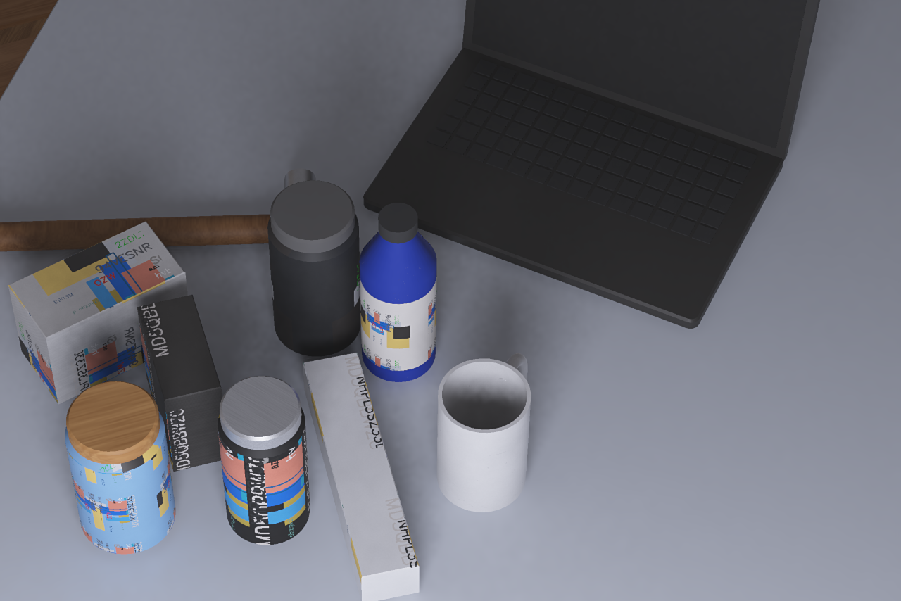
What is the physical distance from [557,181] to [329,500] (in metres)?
0.37

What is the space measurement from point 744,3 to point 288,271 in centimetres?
44.7

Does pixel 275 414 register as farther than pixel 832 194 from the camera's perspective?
No

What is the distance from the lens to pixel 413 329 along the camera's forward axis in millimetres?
1909

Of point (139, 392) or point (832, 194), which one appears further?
point (832, 194)

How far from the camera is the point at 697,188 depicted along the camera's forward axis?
2076 mm

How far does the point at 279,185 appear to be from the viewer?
6.856 feet

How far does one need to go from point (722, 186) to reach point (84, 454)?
62.5 cm

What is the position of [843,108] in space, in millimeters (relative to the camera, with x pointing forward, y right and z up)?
(2156, 347, 170)

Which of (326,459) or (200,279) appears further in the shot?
(200,279)

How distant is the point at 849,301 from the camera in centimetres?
201.7

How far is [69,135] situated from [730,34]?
57.7 cm

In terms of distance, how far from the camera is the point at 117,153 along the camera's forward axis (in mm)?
2111

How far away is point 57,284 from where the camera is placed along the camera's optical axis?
1.91 m

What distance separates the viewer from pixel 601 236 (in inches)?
80.42

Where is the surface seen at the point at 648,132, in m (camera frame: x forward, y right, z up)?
(2.118, 0.172, 0.146)

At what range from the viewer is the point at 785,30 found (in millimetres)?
2013
